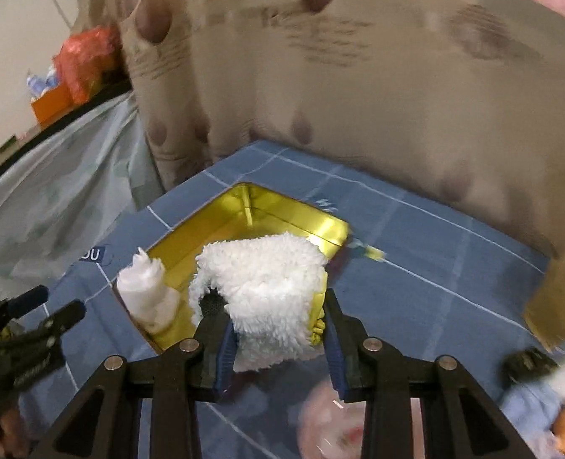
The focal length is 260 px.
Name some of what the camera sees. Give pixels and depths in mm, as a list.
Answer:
- gold tin (282, 213): 355 mm
- rolled white cloth (147, 292): 221 mm
- fluffy white cloth (265, 284): 95 mm

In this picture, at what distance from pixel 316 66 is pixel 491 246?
0.39 meters

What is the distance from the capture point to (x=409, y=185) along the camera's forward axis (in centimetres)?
39.4

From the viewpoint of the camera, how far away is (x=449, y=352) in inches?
8.16

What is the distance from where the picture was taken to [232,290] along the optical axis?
9.7cm

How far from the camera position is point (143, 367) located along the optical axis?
0.226 ft

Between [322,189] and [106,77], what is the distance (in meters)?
0.73

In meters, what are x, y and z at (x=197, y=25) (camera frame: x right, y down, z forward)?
(-0.160, -0.386, 0.359)

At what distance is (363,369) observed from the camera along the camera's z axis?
70 mm

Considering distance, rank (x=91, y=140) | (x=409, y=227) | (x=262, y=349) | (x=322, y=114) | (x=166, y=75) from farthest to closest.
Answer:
1. (x=91, y=140)
2. (x=166, y=75)
3. (x=322, y=114)
4. (x=409, y=227)
5. (x=262, y=349)

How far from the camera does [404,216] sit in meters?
0.35

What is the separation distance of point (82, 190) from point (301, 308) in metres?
0.77

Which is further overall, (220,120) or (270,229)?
(220,120)

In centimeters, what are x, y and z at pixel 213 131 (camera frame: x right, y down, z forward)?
(-15.9, -22.6, 55.2)

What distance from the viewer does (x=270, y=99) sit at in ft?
1.54

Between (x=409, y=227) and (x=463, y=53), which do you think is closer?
(x=463, y=53)

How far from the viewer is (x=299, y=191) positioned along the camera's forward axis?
0.42 metres

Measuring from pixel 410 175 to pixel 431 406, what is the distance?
1.277ft
